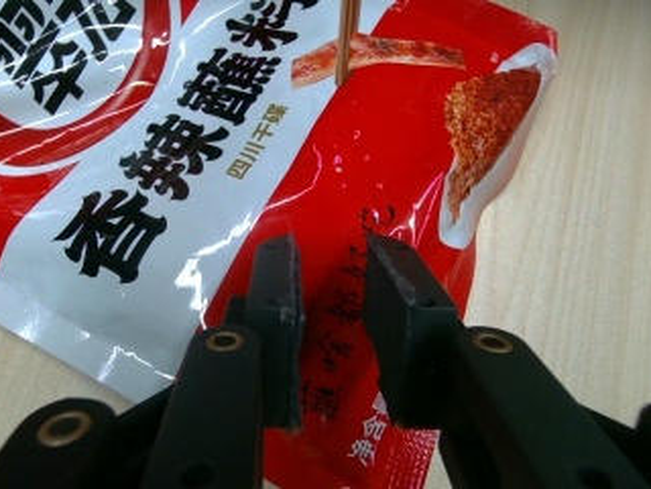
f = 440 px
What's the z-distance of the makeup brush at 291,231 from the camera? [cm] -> not in view
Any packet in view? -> yes
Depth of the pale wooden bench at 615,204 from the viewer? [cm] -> 14.8 cm
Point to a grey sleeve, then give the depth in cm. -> no grey sleeve in this image
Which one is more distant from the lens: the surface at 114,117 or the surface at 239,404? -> the surface at 114,117
